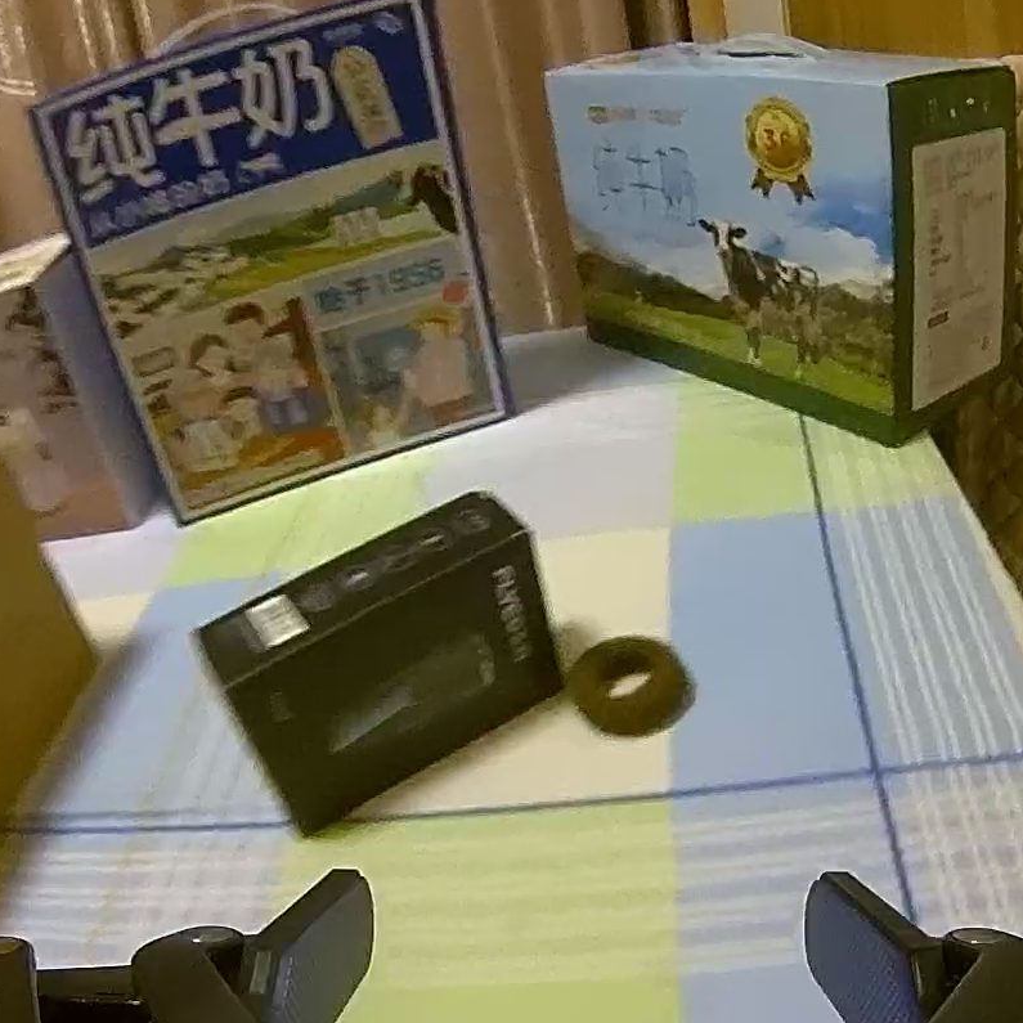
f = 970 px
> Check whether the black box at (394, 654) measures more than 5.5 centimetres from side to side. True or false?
True
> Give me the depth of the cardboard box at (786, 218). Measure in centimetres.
47.2 centimetres
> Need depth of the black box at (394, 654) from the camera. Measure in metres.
0.342 metres
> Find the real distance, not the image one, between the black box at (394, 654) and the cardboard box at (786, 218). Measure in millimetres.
320 millimetres
